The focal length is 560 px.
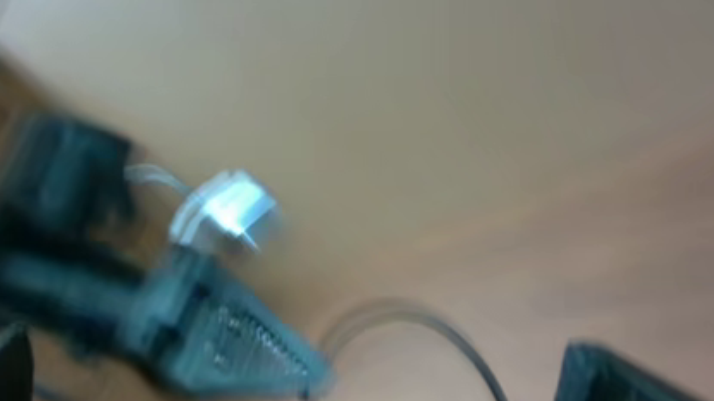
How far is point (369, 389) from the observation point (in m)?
0.680

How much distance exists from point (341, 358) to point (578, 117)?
0.437 meters

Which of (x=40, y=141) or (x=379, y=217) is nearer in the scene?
(x=40, y=141)

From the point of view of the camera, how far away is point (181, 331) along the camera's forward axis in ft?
0.959

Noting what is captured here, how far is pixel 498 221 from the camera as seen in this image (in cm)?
79.3

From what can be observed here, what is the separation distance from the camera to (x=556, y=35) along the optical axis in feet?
2.010

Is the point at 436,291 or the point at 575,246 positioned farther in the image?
the point at 436,291

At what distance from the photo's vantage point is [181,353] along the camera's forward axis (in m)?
0.290

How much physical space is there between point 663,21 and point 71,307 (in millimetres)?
578

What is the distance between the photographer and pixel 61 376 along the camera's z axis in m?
0.913

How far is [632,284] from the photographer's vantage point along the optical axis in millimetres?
526

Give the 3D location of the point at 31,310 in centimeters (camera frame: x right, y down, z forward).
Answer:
(-18.1, 6.2, 29.7)

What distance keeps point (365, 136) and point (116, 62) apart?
469mm

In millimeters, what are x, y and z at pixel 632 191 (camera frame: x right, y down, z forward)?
(297, -11, 636)

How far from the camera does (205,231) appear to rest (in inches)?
12.99

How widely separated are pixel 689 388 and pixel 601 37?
0.352 meters

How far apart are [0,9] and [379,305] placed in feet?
2.875

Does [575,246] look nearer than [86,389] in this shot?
Yes

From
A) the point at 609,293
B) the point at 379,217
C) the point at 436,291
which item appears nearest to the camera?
the point at 609,293

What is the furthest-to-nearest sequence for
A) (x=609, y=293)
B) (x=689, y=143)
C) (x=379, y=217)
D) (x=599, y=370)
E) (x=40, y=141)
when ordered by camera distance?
1. (x=379, y=217)
2. (x=689, y=143)
3. (x=609, y=293)
4. (x=40, y=141)
5. (x=599, y=370)

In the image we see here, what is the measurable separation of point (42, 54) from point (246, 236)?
2.924ft

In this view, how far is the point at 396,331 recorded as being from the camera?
2.448 ft

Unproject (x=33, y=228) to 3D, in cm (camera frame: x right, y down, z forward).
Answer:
(-18.6, 1.6, 30.5)
